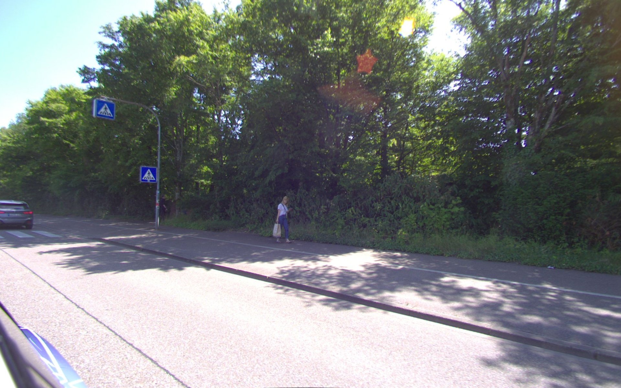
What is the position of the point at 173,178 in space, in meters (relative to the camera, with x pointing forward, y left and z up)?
(20.01, 8.18, 0.89)

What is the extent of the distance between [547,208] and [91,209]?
3263cm

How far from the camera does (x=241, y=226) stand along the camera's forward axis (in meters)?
15.2

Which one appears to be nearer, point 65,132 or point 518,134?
point 518,134

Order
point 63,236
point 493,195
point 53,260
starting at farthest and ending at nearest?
point 63,236 → point 493,195 → point 53,260

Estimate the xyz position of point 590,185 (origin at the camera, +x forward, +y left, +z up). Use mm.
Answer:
(7758, -6852, 166)

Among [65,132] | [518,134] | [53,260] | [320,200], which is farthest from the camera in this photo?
[65,132]

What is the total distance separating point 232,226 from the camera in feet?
49.7

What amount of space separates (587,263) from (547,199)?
5.97 ft

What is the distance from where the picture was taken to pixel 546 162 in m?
8.81

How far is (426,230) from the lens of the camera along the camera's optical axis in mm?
9982

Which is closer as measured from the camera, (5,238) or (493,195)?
(493,195)

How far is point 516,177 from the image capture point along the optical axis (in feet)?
30.5

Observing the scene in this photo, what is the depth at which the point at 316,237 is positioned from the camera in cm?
1148

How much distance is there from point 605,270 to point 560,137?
460 cm

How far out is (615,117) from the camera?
7.00 metres

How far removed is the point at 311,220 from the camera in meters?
13.0

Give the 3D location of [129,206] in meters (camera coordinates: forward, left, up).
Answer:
(24.71, 13.51, -1.02)

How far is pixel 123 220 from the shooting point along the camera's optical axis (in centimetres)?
2388

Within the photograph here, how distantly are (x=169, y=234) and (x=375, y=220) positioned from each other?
32.4ft

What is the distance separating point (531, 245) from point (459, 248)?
5.21 ft

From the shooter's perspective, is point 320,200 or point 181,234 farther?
point 181,234

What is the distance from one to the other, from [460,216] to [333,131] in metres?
6.65
